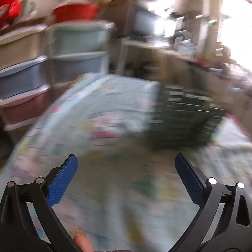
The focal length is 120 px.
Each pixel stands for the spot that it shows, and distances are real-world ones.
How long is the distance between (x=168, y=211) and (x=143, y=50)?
53.30 inches

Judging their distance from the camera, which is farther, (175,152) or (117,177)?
(175,152)

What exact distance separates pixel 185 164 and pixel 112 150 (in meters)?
0.145

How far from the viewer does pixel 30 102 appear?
1.527ft

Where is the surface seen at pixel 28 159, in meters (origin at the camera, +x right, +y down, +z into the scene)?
(-0.177, 0.062, 0.157)

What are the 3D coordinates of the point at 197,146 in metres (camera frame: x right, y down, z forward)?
(0.172, 0.050, 0.246)

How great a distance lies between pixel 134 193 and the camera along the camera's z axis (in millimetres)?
152

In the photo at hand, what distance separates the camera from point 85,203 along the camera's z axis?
5.07 inches

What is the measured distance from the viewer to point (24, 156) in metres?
0.158

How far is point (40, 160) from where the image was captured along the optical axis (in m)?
0.164

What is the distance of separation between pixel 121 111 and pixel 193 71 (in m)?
0.208

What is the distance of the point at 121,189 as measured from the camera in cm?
15.6

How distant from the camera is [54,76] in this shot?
0.522m

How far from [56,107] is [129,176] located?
25.9 cm

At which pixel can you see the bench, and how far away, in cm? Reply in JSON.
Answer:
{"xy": [105, 194], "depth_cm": 14.6}

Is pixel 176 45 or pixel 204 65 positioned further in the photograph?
pixel 204 65

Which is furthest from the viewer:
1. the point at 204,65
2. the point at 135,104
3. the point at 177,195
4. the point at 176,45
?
the point at 204,65

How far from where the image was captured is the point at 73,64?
50.8 cm
